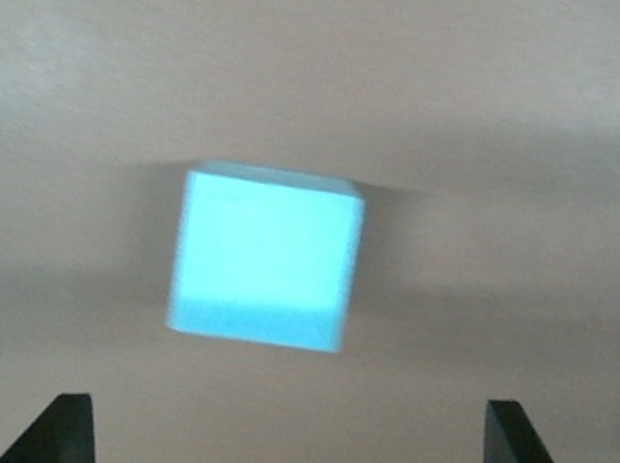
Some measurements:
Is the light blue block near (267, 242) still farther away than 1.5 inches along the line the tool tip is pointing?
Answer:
Yes
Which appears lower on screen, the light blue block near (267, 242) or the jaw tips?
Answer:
The jaw tips
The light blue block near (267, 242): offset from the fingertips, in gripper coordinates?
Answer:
Left 0.013 meters / up 0.034 meters / forward 0.078 meters
